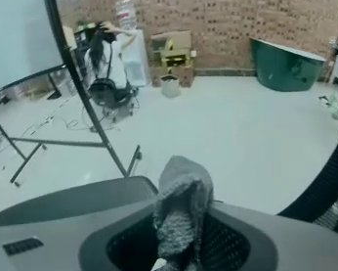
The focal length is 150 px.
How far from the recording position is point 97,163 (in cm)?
132.4

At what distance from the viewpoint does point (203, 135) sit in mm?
1372

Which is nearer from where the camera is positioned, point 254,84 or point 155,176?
point 155,176

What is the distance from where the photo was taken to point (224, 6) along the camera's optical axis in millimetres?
1561

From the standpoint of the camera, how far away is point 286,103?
1.514m

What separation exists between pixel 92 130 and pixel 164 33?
1.600 m

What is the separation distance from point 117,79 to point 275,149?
1.725 metres

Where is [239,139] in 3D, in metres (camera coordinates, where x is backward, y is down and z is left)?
(-1.272, 0.040, -0.655)

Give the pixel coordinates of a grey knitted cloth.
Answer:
(182, 217)

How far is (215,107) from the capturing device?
1.656 meters

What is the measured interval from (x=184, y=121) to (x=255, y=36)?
1.735 metres

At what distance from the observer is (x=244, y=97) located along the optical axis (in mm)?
1723

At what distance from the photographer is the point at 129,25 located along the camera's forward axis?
181.9 cm

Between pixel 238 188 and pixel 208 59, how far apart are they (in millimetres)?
1950

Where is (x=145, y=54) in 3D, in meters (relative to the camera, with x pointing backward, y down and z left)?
(-2.142, -1.282, 0.395)

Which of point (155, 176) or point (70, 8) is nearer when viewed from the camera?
point (155, 176)

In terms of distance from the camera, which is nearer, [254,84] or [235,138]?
[235,138]

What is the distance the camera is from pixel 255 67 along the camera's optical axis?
193.3 cm
